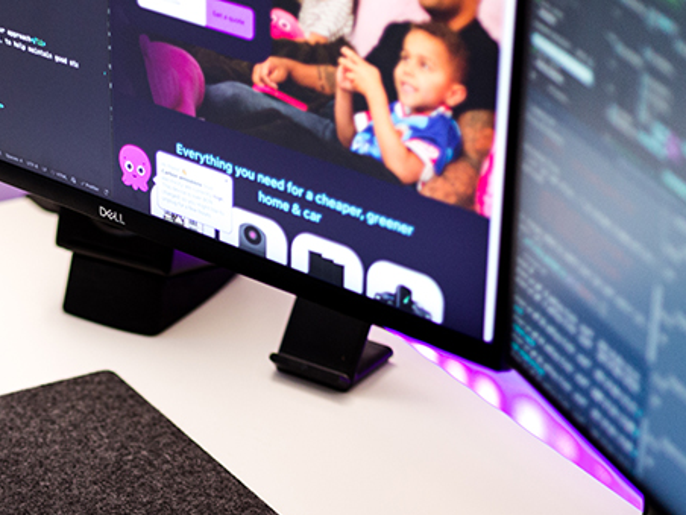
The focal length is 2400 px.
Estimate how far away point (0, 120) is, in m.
2.030
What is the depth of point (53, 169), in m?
2.025
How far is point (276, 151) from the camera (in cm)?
187.2
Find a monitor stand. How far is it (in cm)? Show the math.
Position in the image: (131, 277)
Endpoints: (55, 240), (208, 298)
Size in the image = √((208 - 55)² + (298 - 240)²) = 164 px
Real size ≈ 14.3 cm
Distance from the camera = focal length · real size / size in the image = 2400 · 14.3 / 164 = 209.3 cm
